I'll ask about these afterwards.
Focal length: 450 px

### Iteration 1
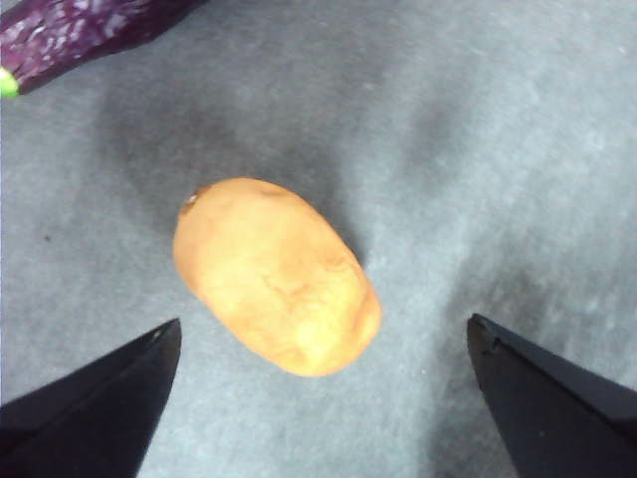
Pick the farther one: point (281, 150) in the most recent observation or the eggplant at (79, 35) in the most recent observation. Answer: Point (281, 150) in the most recent observation.
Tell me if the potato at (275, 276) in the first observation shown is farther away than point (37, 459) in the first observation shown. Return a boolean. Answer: True

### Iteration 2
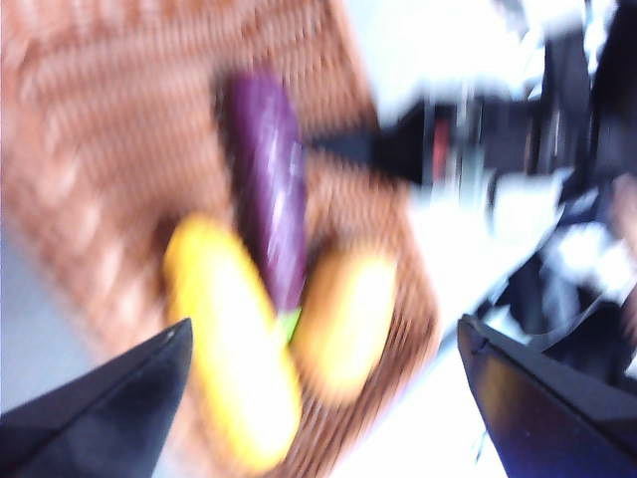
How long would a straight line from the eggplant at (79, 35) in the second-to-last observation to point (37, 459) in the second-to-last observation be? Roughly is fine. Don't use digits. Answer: One hundred thirty-five millimetres.
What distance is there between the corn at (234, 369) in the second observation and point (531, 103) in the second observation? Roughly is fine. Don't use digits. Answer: Two hundred eight millimetres.
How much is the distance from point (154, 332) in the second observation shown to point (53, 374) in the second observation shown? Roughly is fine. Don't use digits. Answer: Fifty-five millimetres.
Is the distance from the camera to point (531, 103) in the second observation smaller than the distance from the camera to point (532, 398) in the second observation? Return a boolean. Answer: False
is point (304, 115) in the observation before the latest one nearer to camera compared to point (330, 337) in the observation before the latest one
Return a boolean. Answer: False
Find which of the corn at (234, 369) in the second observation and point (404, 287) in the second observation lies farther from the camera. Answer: Point (404, 287) in the second observation.
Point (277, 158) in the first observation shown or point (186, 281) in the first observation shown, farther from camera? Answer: Point (277, 158) in the first observation shown.
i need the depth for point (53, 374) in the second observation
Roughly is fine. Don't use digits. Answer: Two hundred forty-two millimetres.
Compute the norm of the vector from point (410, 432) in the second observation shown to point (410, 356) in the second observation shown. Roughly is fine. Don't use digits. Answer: Two hundred ninety-nine millimetres.
